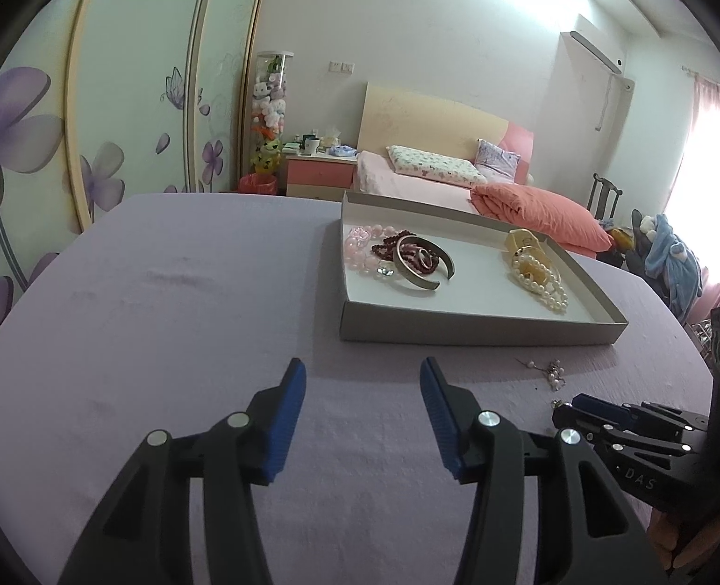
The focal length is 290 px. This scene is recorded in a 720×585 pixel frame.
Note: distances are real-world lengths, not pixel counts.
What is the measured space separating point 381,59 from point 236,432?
2290 millimetres

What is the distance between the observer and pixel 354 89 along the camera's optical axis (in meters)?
1.704

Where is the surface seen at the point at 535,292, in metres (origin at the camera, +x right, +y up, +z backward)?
(0.204, 0.000, -0.290)

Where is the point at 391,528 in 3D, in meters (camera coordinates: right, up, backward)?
(0.015, -0.114, -0.104)

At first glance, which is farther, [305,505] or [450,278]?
[450,278]

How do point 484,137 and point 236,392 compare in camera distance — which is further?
point 484,137

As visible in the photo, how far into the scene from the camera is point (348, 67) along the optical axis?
1595 millimetres

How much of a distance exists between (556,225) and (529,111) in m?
1.545

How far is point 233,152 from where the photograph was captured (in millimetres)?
1745

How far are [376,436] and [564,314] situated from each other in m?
0.267

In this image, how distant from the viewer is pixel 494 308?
25.6cm

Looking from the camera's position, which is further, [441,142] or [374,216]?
[441,142]

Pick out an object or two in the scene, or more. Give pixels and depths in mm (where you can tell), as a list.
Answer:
- thin pearl chain (552, 370)
- bed (435, 187): 1583 mm
- grey jewelry tray (459, 327): 193 mm

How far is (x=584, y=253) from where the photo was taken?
1.156 meters

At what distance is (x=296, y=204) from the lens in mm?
367

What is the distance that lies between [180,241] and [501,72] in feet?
8.352

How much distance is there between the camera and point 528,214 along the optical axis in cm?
106.2

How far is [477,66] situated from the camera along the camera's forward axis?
157.5 centimetres
